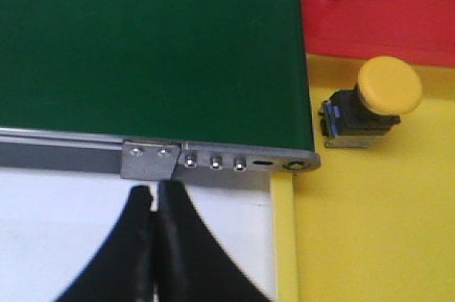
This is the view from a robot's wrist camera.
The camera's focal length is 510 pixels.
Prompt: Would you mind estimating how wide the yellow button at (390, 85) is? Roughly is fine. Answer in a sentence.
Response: To fit around the yellow button at (390, 85), the fingers should spread 4 cm.

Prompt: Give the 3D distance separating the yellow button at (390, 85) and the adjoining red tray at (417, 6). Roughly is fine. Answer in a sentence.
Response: The estimated distance from the adjoining red tray at (417, 6) to the yellow button at (390, 85) is 16 cm.

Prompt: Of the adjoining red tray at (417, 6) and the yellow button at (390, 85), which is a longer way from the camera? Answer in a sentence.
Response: In terms of distance to the camera, between the adjoining red tray at (417, 6) and the yellow button at (390, 85) the larger belongs to the adjoining red tray.

